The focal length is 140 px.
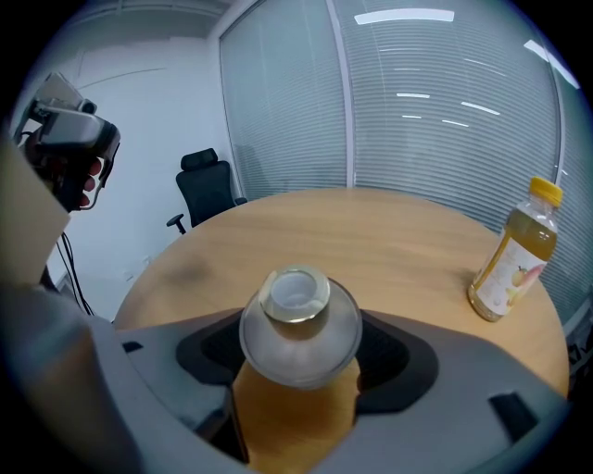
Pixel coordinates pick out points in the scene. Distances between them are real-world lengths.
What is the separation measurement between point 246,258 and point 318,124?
31.20 inches

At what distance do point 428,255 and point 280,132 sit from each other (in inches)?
39.14

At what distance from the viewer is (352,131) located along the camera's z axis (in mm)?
548

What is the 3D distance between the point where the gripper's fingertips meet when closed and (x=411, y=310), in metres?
0.139

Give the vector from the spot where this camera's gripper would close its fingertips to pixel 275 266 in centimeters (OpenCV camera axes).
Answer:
(-2.9, -1.4, 11.0)

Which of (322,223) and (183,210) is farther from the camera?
(183,210)

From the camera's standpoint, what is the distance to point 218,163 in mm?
1120

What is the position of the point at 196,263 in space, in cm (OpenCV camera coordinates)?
(-20.2, 4.3, 23.9)

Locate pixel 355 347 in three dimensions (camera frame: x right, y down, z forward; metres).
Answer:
(0.029, 0.055, 0.059)

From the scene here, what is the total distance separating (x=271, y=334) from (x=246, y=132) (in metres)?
1.314

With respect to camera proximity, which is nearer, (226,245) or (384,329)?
(384,329)

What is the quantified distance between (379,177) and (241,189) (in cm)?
123.6

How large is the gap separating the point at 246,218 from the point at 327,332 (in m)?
0.412

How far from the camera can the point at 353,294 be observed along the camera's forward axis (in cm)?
15.7

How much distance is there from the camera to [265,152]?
3.013 ft

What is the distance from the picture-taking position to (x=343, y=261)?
21.0cm

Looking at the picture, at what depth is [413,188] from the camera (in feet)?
1.699

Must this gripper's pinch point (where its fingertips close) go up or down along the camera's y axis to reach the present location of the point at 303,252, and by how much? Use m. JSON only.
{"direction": "up", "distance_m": 0.034}

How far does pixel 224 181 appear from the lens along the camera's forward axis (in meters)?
1.177

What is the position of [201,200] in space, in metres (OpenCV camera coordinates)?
(-0.915, -0.389, 1.133)

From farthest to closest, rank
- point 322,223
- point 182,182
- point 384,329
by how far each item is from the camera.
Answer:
point 182,182 > point 322,223 > point 384,329

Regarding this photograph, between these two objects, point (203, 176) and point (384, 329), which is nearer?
point (384, 329)

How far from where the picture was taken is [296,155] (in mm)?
792

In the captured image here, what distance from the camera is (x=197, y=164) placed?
1034mm

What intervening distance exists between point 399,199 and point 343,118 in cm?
48.0

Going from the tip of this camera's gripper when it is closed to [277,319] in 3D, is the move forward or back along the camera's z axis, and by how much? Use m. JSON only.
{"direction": "back", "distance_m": 0.050}

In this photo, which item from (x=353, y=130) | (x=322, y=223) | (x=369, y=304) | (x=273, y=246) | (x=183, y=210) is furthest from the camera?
(x=183, y=210)
